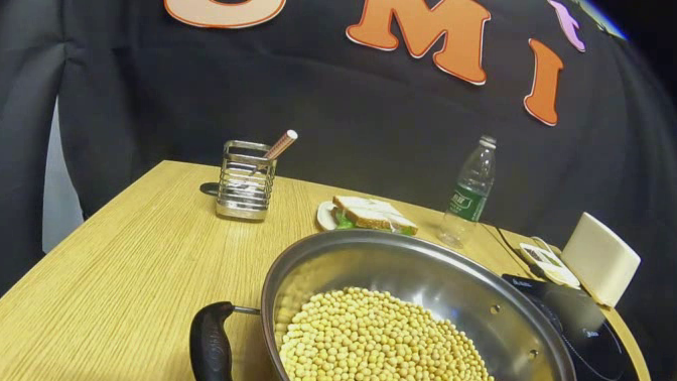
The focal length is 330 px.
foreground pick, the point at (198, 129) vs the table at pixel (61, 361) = the table at pixel (61, 361)
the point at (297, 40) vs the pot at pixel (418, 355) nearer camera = the pot at pixel (418, 355)
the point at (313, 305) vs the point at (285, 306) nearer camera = the point at (285, 306)
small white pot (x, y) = not in frame
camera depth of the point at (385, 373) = 8.6 inches
